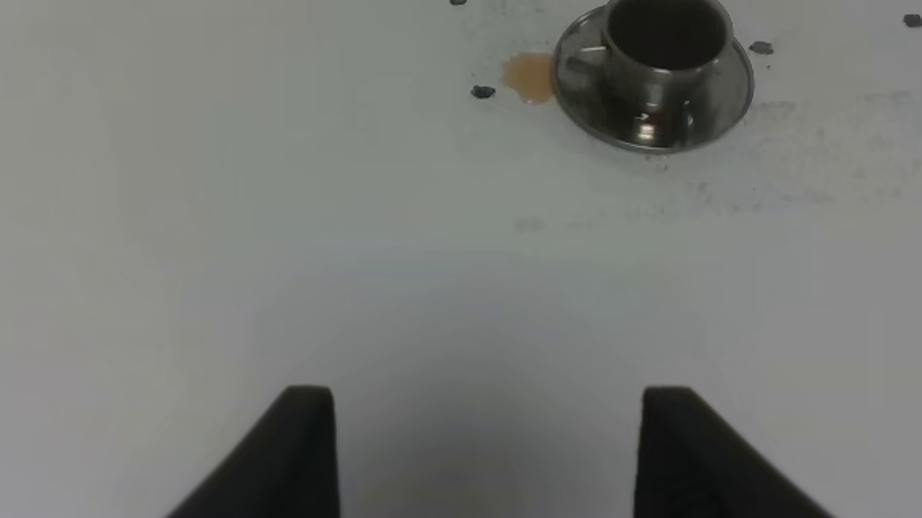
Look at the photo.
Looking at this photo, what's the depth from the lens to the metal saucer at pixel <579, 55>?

17.8 in

